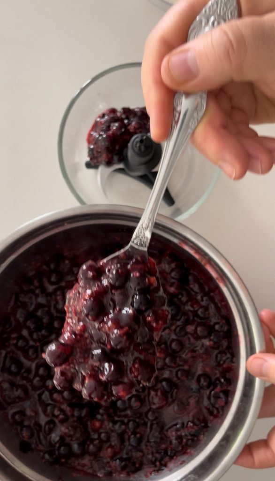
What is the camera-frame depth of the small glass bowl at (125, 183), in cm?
54.1
